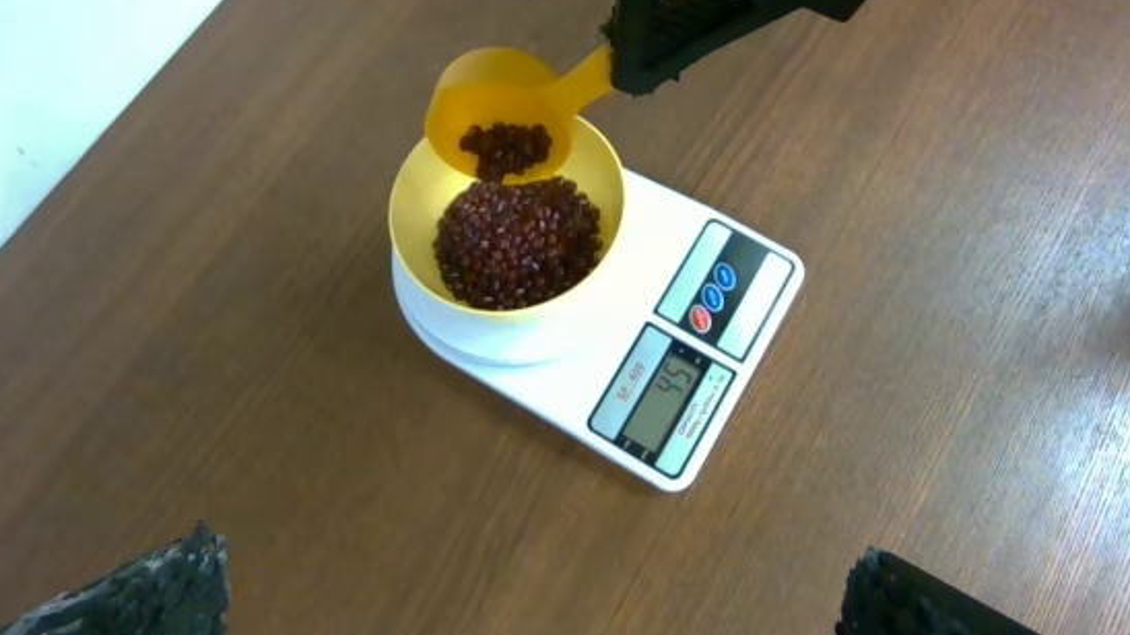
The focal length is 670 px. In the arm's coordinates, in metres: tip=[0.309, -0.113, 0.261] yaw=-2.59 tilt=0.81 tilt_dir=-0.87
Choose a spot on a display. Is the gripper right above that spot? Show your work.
Display: pixel (648, 427)
Spot straight below the gripper: (622, 585)
Gap right in the image ≈ 0.017 m
Gap up in the image ≈ 0.079 m
Image right, in the arm's axes = (cos(yaw), sin(yaw)) = (cos(-2.59), sin(-2.59)) = (-0.852, -0.524)
Image up, in the arm's axes = (-sin(yaw), cos(yaw)) = (0.524, -0.852)
Move = gap right · image right + gap up · image up = 0.017 · (-0.852, -0.524) + 0.079 · (0.524, -0.852) = (0.027, -0.076) m
Target = tip + move = (0.309, -0.113) + (0.027, -0.076) = (0.336, -0.189) m
Distance to move = √(0.027² + (-0.076)²) = 0.081 m
Lined up (within 0.02 m)? 0.081 ≥ 0.02, so no
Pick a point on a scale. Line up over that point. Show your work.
Scale: pixel (629, 374)
Spot straight below the gripper: (622, 585)
Gap right in the image ≈ 0.009 m
Gap up in the image ≈ 0.107 m
Image right, in the arm's axes = (cos(yaw), sin(yaw)) = (cos(-2.59), sin(-2.59)) = (-0.852, -0.524)
Image up, in the arm's axes = (-sin(yaw), cos(yaw)) = (0.524, -0.852)
Move = gap right · image right + gap up · image up = 0.009 · (-0.852, -0.524) + 0.107 · (0.524, -0.852) = (0.048, -0.096) m
Target = tip + move = (0.309, -0.113) + (0.048, -0.096) = (0.357, -0.209) m
Distance to move = √(0.048² + (-0.096)²) = 0.107 m
Lined up before moving (within 0.02 m)? 0.107 ≥ 0.02, so no
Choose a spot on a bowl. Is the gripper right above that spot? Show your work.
Bowl: pixel (427, 186)
Spot straight below the gripper: (622, 585)
Gap right in the image ≈ -0.094 m
Gap up in the image ≈ 0.200 m
Image right, in the arm's axes = (cos(yaw), sin(yaw)) = (cos(-2.59), sin(-2.59)) = (-0.852, -0.524)
Image up, in the arm's axes = (-sin(yaw), cos(yaw)) = (0.524, -0.852)
Move = gap right · image right + gap up · image up = -0.094 · (-0.852, -0.524) + 0.200 · (0.524, -0.852) = (0.185, -0.121) m
Target = tip + move = (0.309, -0.113) + (0.185, -0.121) = (0.494, -0.234) m
Distance to move = √(0.185² + (-0.121)²) = 0.221 m
Lined up (within 0.02 m)? 0.221 ≥ 0.02, so no
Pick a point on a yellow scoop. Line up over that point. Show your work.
Yellow scoop: pixel (500, 87)
Spot straight below the gripper: (622, 585)
Gap right in the image ≈ -0.037 m
Gap up in the image ≈ 0.193 m
Image right, in the arm's axes = (cos(yaw), sin(yaw)) = (cos(-2.59), sin(-2.59)) = (-0.852, -0.524)
Image up, in the arm's axes = (-sin(yaw), cos(yaw)) = (0.524, -0.852)
Move = gap right · image right + gap up · image up = -0.037 · (-0.852, -0.524) + 0.193 · (0.524, -0.852) = (0.133, -0.145) m
Target = tip + move = (0.309, -0.113) + (0.133, -0.145) = (0.442, -0.258) m
Distance to move = √(0.133² + (-0.145)²) = 0.197 m
Lined up before moving (within 0.02 m)? 0.197 ≥ 0.02, so no
